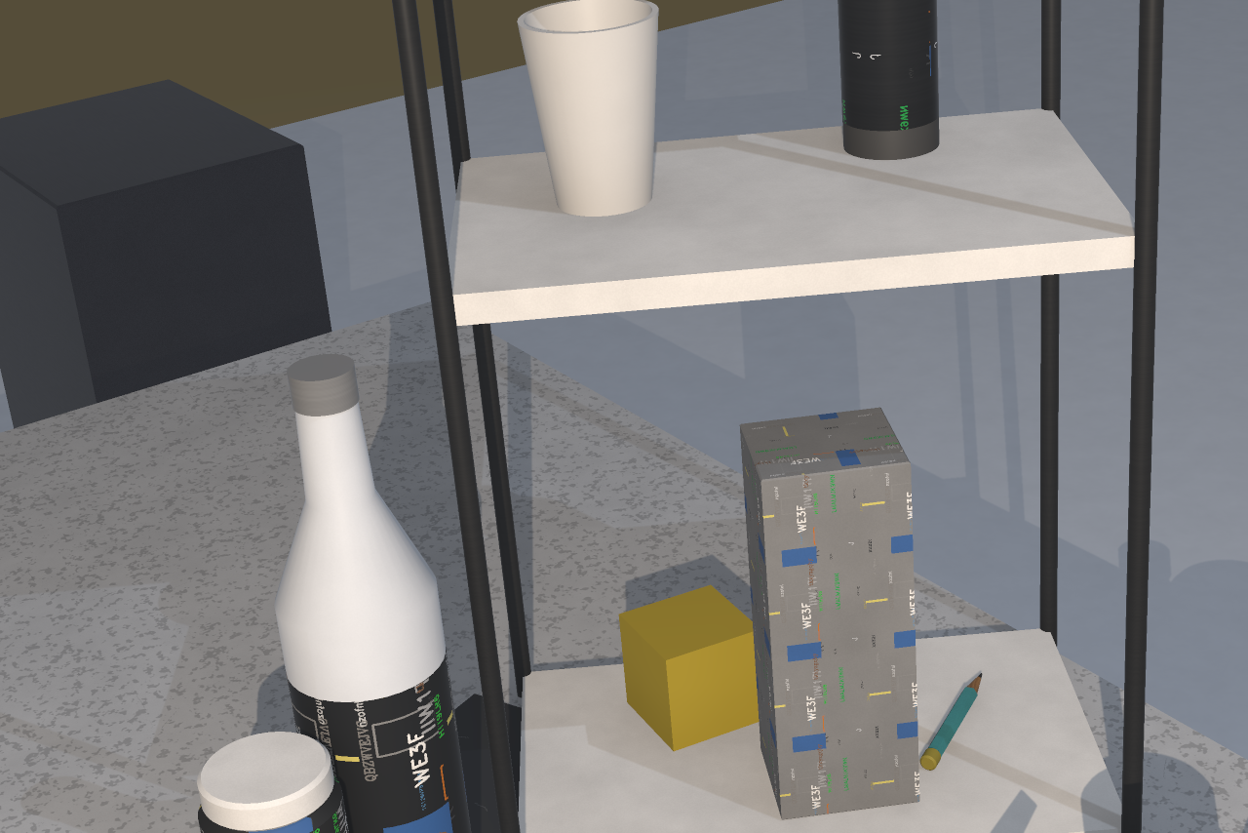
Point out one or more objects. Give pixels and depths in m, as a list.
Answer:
- block (690,666): 1.119 m
- cup (595,99): 0.959 m

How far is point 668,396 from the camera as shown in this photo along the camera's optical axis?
3.794 meters

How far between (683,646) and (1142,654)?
0.251 m

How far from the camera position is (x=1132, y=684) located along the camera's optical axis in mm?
1001

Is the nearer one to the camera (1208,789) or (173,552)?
(1208,789)

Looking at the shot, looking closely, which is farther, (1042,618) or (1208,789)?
(1042,618)

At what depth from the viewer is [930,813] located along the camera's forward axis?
3.496 feet

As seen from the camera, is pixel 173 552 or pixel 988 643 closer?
pixel 988 643

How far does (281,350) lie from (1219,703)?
1539 mm

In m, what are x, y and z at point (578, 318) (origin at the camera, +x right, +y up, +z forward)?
(-0.091, 0.196, 4.172)

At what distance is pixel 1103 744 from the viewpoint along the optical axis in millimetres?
1135

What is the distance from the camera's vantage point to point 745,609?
1.299 m

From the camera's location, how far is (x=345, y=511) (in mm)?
937

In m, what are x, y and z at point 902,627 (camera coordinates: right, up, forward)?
(0.138, -0.104, 1.030)

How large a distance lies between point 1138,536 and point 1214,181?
3.820 metres

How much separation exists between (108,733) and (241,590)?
0.557 feet

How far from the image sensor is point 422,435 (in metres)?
1.571

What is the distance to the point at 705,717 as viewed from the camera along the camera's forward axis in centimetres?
113.6
